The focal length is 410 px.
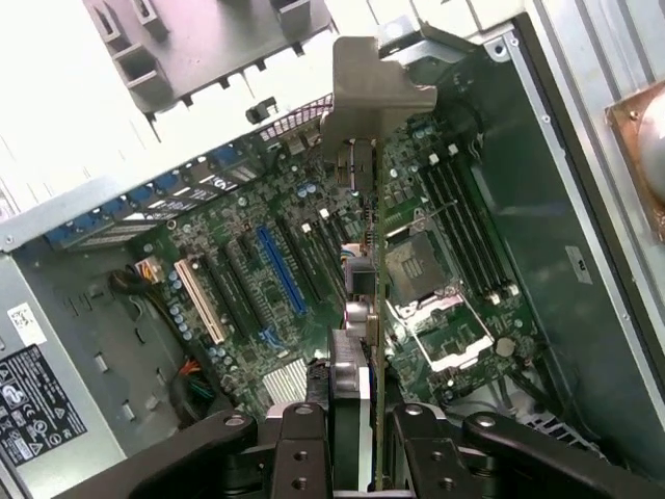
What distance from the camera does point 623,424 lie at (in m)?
0.330

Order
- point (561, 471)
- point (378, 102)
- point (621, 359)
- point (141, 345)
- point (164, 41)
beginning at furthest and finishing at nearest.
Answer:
point (164, 41) → point (141, 345) → point (621, 359) → point (378, 102) → point (561, 471)

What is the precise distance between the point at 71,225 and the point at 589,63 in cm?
49.4

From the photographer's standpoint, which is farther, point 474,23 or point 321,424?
point 474,23

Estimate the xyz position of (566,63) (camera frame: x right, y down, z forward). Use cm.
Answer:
(24.0, -19.4, 41.3)

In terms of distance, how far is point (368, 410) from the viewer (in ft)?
0.393

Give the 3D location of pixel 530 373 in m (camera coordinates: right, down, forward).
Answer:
(0.212, 0.127, 0.432)

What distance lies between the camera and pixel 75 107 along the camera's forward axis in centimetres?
39.4

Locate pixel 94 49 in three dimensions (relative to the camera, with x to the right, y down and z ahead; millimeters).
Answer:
(-229, -198, 390)

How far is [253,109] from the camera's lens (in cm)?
23.5

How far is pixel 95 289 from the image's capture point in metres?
0.308

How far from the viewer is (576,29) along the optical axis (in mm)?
411

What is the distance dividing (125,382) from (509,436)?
278 millimetres

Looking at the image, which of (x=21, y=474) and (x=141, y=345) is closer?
(x=21, y=474)

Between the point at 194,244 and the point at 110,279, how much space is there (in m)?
0.083

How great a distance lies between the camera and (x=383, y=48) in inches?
9.99

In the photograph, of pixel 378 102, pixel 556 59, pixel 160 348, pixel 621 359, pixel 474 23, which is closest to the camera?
pixel 378 102

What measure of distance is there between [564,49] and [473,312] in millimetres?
283

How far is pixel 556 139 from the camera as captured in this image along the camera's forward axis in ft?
0.818

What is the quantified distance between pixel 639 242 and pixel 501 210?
0.182 m

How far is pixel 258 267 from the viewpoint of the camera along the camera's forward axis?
0.395 m

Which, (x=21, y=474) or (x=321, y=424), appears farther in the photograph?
(x=21, y=474)

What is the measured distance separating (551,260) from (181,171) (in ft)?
0.955
